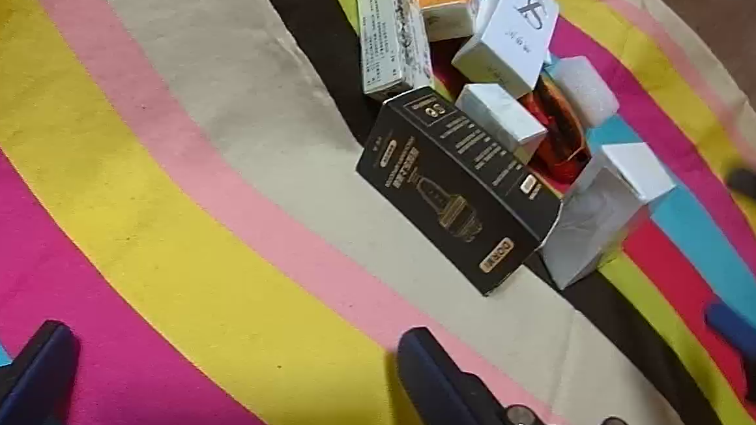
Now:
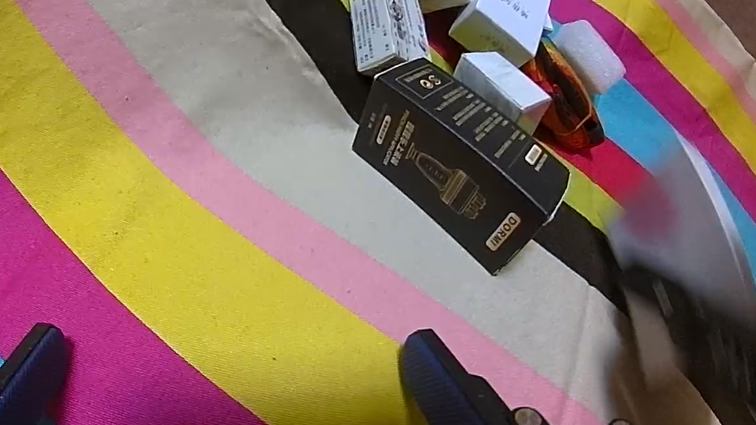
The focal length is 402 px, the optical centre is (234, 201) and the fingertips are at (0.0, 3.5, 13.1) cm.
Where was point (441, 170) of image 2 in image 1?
[441, 195]
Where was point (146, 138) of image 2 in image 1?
[159, 147]
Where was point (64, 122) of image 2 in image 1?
[80, 126]
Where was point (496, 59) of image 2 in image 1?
[497, 91]
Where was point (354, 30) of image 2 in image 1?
[363, 54]
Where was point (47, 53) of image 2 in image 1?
[67, 56]
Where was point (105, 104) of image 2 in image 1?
[121, 111]
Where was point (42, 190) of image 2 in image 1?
[55, 191]
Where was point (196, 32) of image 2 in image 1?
[214, 48]
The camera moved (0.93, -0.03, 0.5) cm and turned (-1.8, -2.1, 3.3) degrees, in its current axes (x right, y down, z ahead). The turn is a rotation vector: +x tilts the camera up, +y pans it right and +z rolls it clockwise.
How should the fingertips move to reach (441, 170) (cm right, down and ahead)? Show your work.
Match in image 1: (441, 195)
Lens distortion: large, but it has little effect on this depth
With the camera's turn undone = (441, 195) rotated by (1.8, 2.1, -3.3) degrees = (459, 170)
Parallax in x = 459 − 441 = 18 px
Pixels from centre = 459 − 234 = 225 px
Depth = (focal length × move right − pixels from centre × move ahead) ÷ parallax = (402 × 0.93 − 225 × 0.5) ÷ 18 = (373.86 − 112.5) ÷ 18 = 261.36 ÷ 18 = 14.5 cm
Right of the camera ≈ 8.2 cm
Down from the camera ≈ -1.2 cm
Offset = (right, down, depth) − fingertips = (8.2, -1.2, 14.5) − (0.0, 3.5, 13.1) = (8.2, -4.7, 1.4) cm
Is that point where the fingertips would close? no
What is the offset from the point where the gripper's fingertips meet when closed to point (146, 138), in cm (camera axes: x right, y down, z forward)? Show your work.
Match in image 1: (159, 147)
Lens distortion: small
With the camera's turn undone = (159, 147) rotated by (1.8, 2.1, -3.3) degrees = (171, 138)
Parallax in x = 171 − 146 = 25 px
Pixels from centre = 171 − 234 = -63 px
Depth = (focal length × move right − pixels from centre × move ahead) ÷ parallax = (402 × 0.93 − (-63) × 0.5) ÷ 25 = (373.86 − (-31.5)) ÷ 25 = 405.36 ÷ 25 = 16.2 cm
Right of the camera = (x − centre x) × depth ÷ focal length = (146 − 234) × 16.2 ÷ 402 = -3.5 cm
Down from the camera = (y − centre y) × depth ÷ focal length = (138 − 201) × 16.2 ÷ 402 = -2.5 cm
Offset = (right, down, depth) − fingertips = (-3.5, -2.5, 16.2) − (0.0, 3.5, 13.1) = (-3.5, -6.0, 3.1) cm
Is that point where the fingertips would close? no
